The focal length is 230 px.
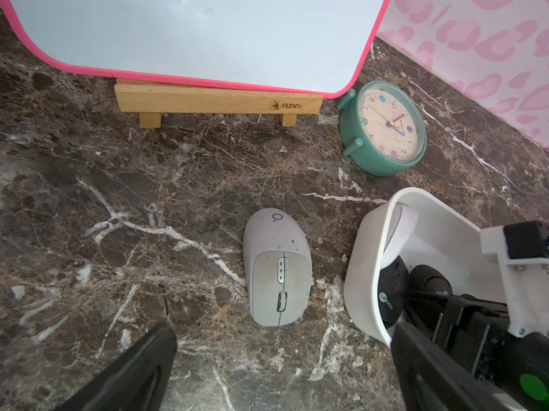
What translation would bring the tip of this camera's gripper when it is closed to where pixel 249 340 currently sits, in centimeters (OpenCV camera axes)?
(-2.8, 7.0, 12.5)

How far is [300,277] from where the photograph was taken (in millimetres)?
214

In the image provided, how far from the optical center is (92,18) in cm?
16.4

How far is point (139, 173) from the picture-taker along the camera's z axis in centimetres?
22.7

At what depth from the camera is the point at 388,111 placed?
12.66 inches

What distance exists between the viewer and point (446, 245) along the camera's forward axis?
30.7 cm

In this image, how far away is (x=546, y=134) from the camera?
51.0 cm

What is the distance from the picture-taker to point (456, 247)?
303mm

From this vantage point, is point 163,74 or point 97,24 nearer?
point 97,24

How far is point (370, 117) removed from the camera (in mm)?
307

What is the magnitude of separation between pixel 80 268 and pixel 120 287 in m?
0.033

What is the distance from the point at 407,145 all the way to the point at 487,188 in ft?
0.740

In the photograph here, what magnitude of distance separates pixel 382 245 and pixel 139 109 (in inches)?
9.52

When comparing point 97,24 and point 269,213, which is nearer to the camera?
point 97,24

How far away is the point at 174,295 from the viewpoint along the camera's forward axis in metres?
0.210

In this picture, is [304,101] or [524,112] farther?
[524,112]

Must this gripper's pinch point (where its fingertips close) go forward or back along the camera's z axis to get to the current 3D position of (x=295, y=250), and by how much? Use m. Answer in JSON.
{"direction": "forward", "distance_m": 0.120}

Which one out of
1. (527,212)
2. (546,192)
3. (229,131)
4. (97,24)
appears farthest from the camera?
(546,192)

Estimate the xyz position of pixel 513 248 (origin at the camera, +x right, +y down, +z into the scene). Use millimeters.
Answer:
(195, 33, 180)

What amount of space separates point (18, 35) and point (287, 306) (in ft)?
0.894

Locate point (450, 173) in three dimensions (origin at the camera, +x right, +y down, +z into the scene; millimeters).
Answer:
(300, -52, 380)

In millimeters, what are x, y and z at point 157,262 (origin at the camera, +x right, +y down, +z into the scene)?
(-105, 48, 212)

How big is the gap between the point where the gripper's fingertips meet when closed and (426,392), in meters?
0.052

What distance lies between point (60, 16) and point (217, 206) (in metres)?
0.168

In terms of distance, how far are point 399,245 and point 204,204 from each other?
7.94 inches

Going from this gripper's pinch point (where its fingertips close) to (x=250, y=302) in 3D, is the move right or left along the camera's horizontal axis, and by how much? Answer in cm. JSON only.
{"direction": "left", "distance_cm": 2.5}

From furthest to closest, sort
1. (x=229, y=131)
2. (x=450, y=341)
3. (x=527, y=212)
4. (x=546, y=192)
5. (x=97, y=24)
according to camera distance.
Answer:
1. (x=546, y=192)
2. (x=527, y=212)
3. (x=229, y=131)
4. (x=450, y=341)
5. (x=97, y=24)
